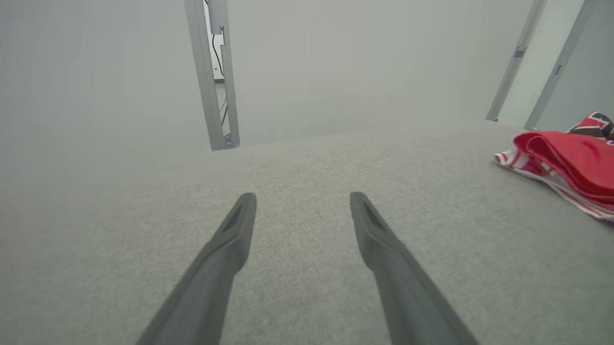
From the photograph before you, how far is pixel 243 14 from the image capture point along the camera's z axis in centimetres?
45.0

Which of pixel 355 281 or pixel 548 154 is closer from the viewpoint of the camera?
pixel 355 281

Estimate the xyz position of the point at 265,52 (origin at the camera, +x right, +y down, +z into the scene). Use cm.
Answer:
(-8.7, -28.1, 50.1)

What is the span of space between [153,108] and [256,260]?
1.528 ft

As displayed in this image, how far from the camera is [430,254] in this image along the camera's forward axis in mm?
154

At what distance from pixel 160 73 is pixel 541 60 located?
113.2cm

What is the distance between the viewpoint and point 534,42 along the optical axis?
750 millimetres

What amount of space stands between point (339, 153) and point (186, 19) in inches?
15.24

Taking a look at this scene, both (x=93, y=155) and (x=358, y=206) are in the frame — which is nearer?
(x=358, y=206)

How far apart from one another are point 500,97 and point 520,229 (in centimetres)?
94.1

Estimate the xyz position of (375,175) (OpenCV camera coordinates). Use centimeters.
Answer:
(7.1, -0.9, 24.1)

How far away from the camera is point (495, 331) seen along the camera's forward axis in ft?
0.375

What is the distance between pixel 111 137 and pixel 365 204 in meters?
0.559

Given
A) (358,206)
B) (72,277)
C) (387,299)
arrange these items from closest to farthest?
(387,299) < (358,206) < (72,277)

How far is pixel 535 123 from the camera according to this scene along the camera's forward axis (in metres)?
0.828

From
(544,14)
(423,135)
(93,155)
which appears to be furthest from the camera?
(544,14)

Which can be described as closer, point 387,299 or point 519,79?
point 387,299

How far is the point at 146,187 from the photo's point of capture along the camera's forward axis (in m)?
0.217

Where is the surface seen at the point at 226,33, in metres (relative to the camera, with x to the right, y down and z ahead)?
(-0.158, -0.297, 0.456)

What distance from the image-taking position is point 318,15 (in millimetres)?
498

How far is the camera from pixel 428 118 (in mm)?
787

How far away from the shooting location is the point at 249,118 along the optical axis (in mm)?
564

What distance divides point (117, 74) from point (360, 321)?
0.542m
